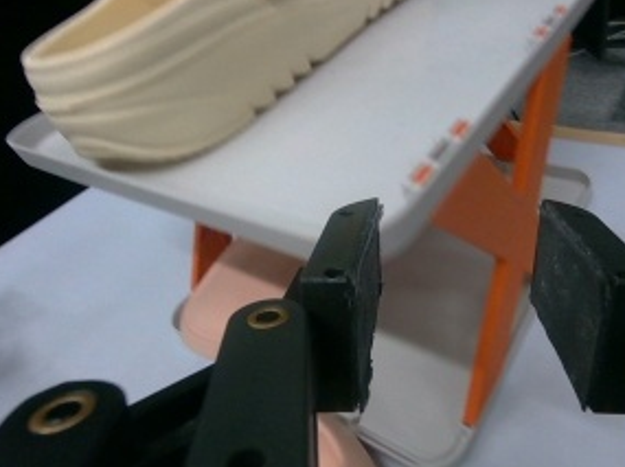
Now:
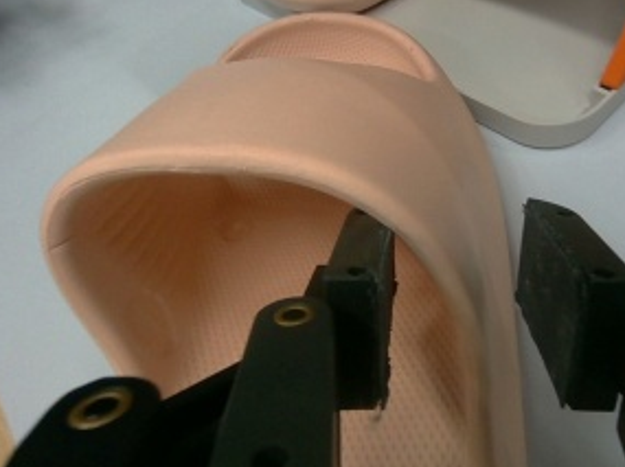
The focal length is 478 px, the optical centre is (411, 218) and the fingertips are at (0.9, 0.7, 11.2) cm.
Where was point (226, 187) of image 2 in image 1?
out of view
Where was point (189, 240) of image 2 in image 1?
out of view
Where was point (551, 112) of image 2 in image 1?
[433, 445]
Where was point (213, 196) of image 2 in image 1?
out of view
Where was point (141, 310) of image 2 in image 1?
out of view
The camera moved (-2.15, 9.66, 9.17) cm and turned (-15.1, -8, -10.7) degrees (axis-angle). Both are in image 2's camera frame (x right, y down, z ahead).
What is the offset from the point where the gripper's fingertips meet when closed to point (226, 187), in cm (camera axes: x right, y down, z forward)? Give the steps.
Match in image 1: out of view, so can't triangulate
Depth ≈ 15.8 cm
Right of the camera = (x - centre x) · depth / focal length = (226 - 411) · 15.8 / 478 = -6.1 cm
Down from the camera = (y - centre y) · depth / focal length = (187 - 218) · 15.8 / 478 = -1.0 cm
Offset = (right, down, depth) - fingertips = (-6.1, -1.0, 15.8) - (0.9, 0.7, 11.2) = (-7.0, -1.7, 4.6) cm
Between the fingers? no
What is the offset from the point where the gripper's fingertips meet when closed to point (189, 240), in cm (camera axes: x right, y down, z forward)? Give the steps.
Match in image 1: out of view, so can't triangulate
Depth ≈ 14.5 cm
Right of the camera = (x - centre x) · depth / focal length = (189 - 411) · 14.5 / 478 = -6.7 cm
Down from the camera = (y - centre y) · depth / focal length = (240 - 218) · 14.5 / 478 = 0.7 cm
Offset = (right, down, depth) - fingertips = (-6.7, 0.7, 14.5) - (0.9, 0.7, 11.2) = (-7.6, 0.0, 3.3) cm
Between the fingers? no
